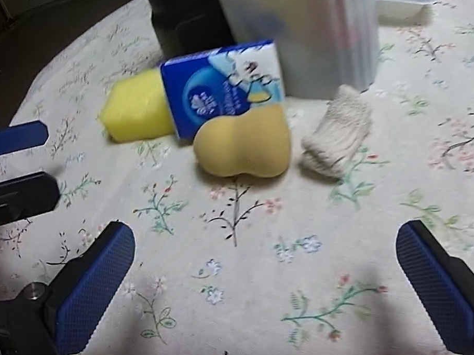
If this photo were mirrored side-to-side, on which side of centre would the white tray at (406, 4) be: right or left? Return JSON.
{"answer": "left"}
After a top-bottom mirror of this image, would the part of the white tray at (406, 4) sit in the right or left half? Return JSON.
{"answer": "right"}
